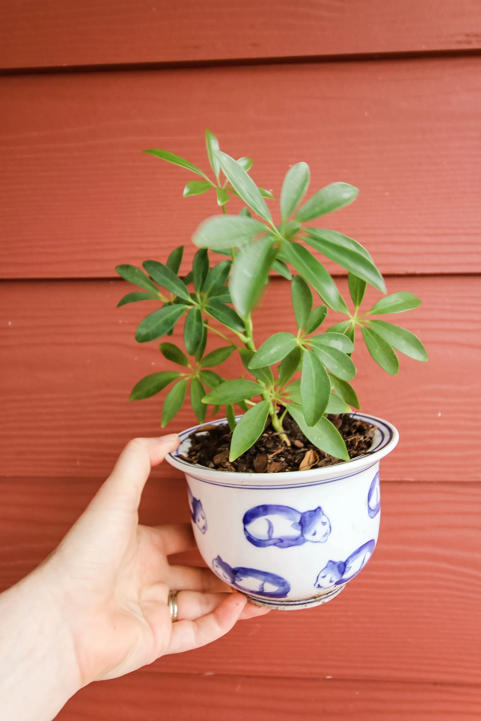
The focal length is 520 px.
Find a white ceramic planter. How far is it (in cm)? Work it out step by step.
Location: (288, 523)
Edges: (197, 539), (379, 510)
Size in pixels = sqrt((379 - 197)**2 + (539 - 510)**2) = 184 px
True size ~ 11.6 cm
Distance from the camera = focal length * true size / size in pixels = 520 * 11.6 / 184 = 32.8 cm
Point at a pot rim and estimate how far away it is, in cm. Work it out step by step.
Location: (290, 478)
Edges: (174, 467), (397, 443)
Size in pixels = sqrt((397 - 174)**2 + (467 - 443)**2) = 224 px
True size ~ 13.3 cm
Distance from the camera = focal length * true size / size in pixels = 520 * 13.3 / 224 = 30.9 cm
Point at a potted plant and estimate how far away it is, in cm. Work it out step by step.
Location: (282, 390)
Edges: (246, 159), (300, 606)
Size in pixels = sqrt((300 - 246)**2 + (606 - 159)**2) = 450 px
True size ~ 28.2 cm
Distance from the camera = focal length * true size / size in pixels = 520 * 28.2 / 450 = 32.6 cm
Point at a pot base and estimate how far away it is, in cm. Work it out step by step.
Location: (295, 602)
Edges: (250, 602), (338, 595)
Size in pixels = sqrt((338 - 250)**2 + (602 - 595)**2) = 88 px
True size ~ 6.2 cm
Distance from the camera = focal length * true size / size in pixels = 520 * 6.2 / 88 = 36.6 cm
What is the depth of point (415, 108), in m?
0.420
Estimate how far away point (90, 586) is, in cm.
35.1
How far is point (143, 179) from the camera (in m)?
0.439
